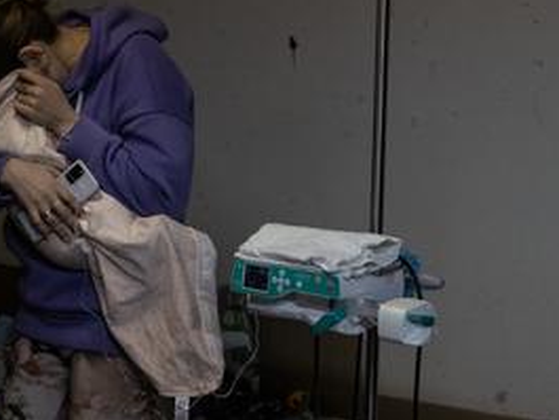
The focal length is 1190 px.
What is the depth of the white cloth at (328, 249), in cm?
166.7
